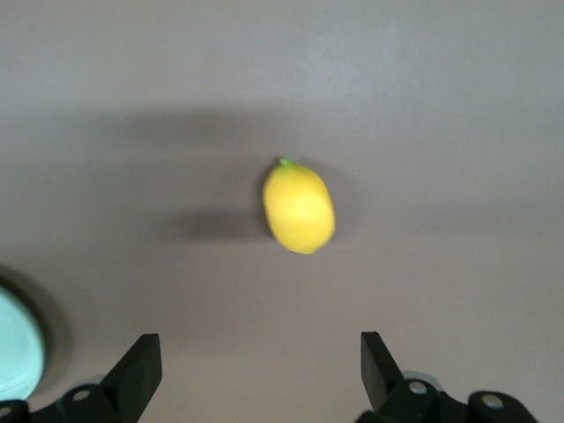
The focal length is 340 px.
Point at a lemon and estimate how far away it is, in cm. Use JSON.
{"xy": [299, 206], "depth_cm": 29.8}
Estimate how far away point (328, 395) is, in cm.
43.4
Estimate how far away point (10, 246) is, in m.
0.363
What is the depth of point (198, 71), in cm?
31.0
